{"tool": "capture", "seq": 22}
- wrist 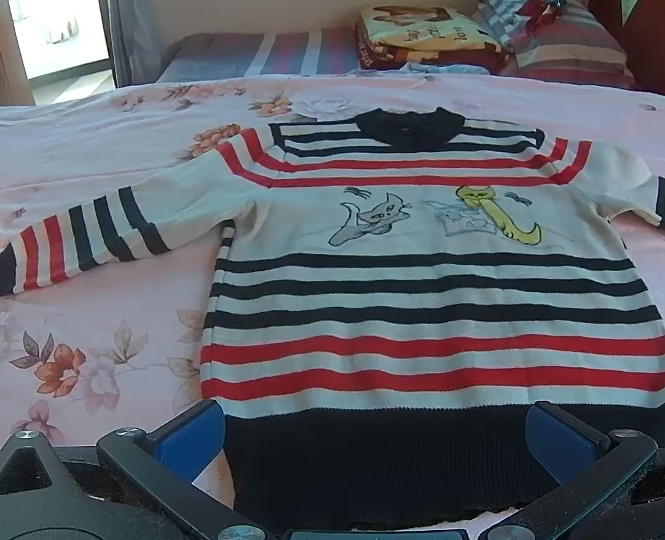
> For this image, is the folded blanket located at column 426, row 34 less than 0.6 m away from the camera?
no
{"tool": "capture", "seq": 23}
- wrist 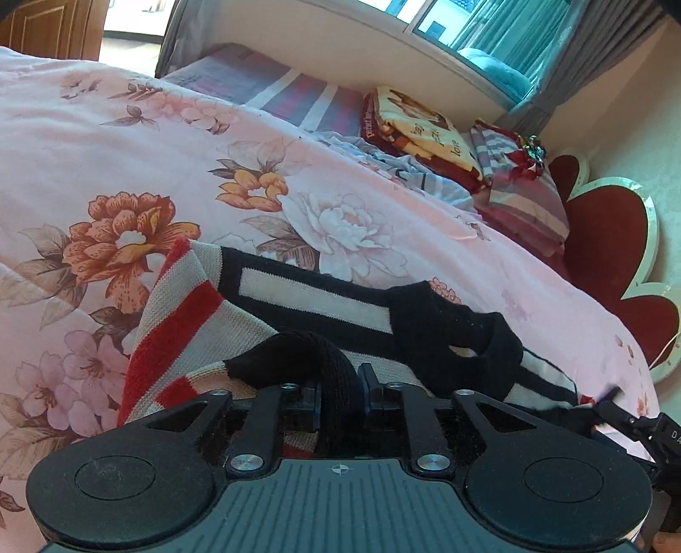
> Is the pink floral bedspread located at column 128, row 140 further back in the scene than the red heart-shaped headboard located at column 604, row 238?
no
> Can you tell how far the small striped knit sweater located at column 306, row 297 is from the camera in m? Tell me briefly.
Around 0.202 m.
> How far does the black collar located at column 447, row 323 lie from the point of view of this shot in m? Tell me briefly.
Maybe 0.245 m.
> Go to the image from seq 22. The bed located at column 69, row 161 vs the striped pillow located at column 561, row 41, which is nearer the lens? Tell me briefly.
The bed.
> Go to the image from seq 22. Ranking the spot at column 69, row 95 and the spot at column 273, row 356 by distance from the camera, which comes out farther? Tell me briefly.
the spot at column 69, row 95
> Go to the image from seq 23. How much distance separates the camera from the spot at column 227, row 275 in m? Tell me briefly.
0.176 m or so.
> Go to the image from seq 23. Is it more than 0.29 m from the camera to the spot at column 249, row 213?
no
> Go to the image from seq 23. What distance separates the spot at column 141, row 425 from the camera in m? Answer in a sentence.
That's 0.068 m.
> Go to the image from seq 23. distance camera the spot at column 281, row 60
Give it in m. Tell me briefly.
1.285 m or so.
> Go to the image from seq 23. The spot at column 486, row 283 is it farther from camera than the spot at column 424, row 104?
no
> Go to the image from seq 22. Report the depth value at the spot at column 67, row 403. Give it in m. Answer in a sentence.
The depth is 0.336 m.
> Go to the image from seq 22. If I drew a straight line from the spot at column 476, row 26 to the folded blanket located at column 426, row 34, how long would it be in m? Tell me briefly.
0.245 m or so.
